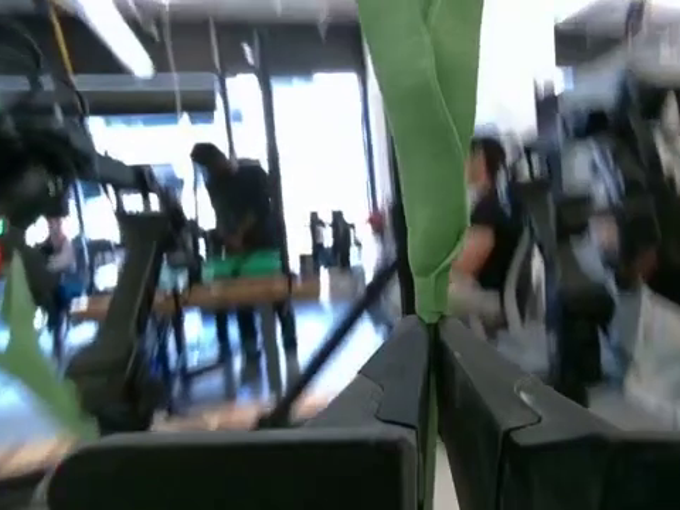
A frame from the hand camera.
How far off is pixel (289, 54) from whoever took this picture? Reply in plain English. Around 3847 millimeters.
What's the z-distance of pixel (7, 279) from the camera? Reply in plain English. Estimated at 336 millimeters.
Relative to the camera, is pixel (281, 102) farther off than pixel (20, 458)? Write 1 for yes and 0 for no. 1
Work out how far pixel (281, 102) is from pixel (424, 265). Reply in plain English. Somewhere around 3943 millimeters.
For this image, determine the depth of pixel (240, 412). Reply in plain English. Pixel (240, 412) sits about 643 millimeters away.
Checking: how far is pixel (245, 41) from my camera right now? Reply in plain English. I'd say 3816 millimeters.
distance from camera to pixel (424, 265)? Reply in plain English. It's roughly 98 millimeters from the lens.
